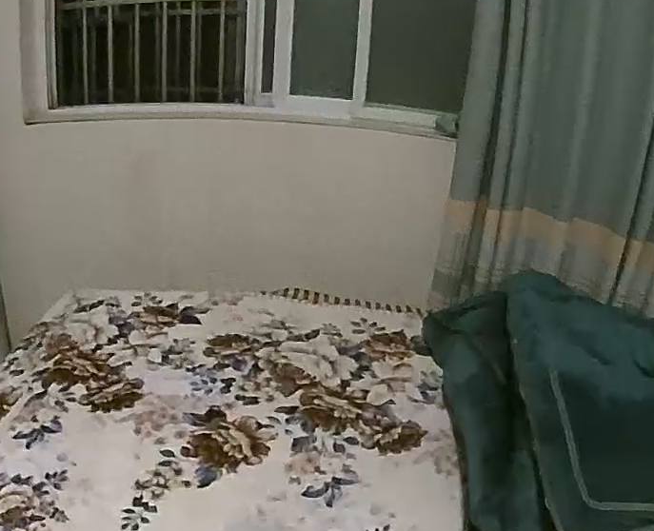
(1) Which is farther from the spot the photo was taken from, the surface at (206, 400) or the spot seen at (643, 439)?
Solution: My answer is the surface at (206, 400).
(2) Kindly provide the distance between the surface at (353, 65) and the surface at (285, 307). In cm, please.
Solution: Around 78 centimeters, point to point.
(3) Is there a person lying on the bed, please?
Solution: No, nobody is lying on the bed.
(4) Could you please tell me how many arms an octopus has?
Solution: An octopus has eight arms.
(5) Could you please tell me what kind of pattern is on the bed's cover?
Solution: It has a floral pattern with large brown and pale flowers and dark leaves on a whitish background.
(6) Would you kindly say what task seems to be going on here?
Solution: No clear task is visible, as the photo simply shows a still bedroom scene.
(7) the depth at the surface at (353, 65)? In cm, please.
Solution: That's 171 centimeters.
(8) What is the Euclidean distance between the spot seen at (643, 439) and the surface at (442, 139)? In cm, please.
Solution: The distance is about 109 centimeters.
